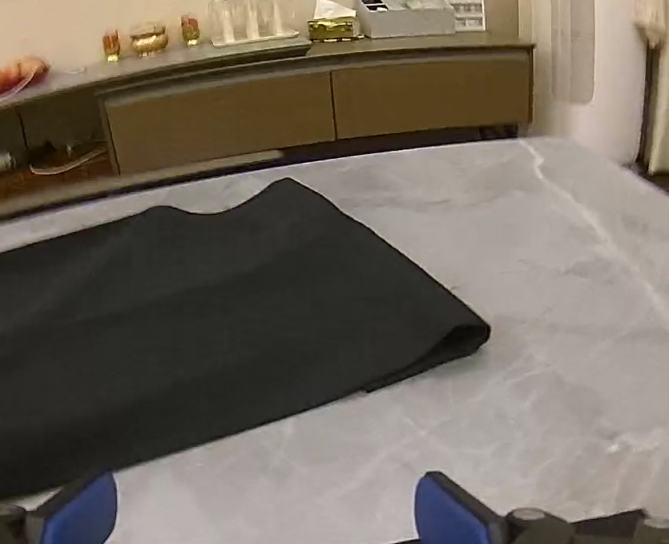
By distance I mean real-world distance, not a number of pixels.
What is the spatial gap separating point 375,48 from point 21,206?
1.12 meters

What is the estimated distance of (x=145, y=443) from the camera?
25.0 cm

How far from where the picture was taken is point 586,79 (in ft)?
6.29

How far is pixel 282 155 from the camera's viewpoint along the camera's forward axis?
1713 mm

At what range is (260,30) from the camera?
1.75 metres

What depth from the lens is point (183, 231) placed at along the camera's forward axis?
1.382ft

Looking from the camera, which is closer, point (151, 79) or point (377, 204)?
point (377, 204)

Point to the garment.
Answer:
(70, 313)

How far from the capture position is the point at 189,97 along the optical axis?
5.113 feet

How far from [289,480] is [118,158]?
59.34 inches

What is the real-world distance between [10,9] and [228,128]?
86.2 cm

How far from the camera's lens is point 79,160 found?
162.0 centimetres

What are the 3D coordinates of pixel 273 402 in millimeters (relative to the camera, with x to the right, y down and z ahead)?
(-27, 58, 264)

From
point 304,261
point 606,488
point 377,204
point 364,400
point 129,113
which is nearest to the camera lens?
point 606,488

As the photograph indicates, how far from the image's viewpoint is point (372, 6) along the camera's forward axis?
1.89 meters

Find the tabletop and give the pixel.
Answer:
[582,297]

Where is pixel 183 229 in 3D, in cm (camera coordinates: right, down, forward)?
(-10.8, -3.1, 42.4)

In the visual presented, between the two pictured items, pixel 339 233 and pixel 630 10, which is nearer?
pixel 339 233

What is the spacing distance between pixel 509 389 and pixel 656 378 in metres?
0.08
